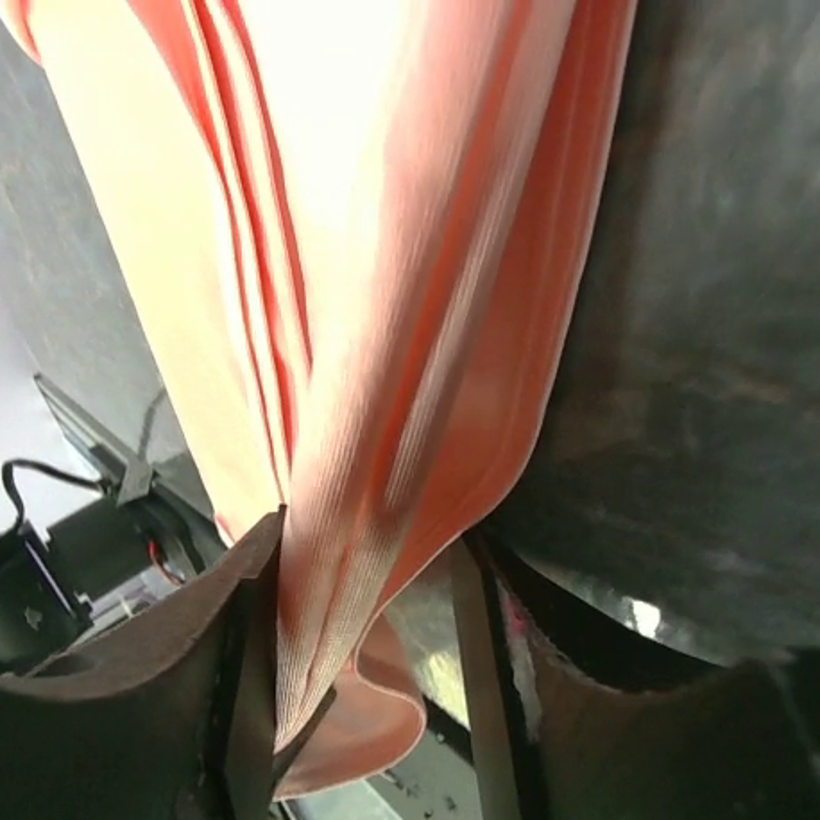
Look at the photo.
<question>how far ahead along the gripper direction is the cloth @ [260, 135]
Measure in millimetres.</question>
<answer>It's 44 millimetres.</answer>
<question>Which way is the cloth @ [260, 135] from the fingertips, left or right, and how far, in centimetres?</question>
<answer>Just about 2.0 centimetres left.</answer>
